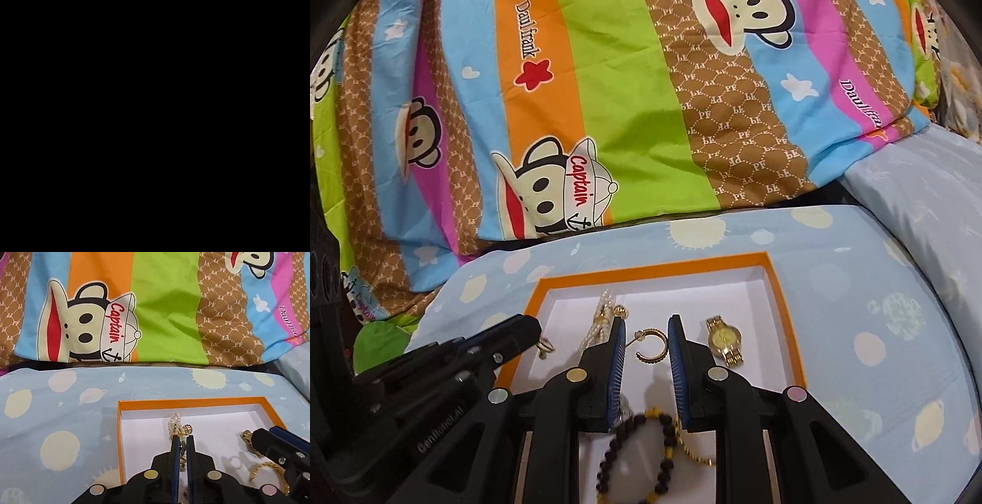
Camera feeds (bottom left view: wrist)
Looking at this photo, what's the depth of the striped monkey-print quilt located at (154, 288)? 32.8cm
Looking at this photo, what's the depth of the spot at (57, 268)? 25.1cm
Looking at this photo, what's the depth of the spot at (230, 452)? 18.2cm
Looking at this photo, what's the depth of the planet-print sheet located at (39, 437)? 16.8cm
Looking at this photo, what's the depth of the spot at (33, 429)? 17.5cm
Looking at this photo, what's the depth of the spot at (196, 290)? 34.3cm
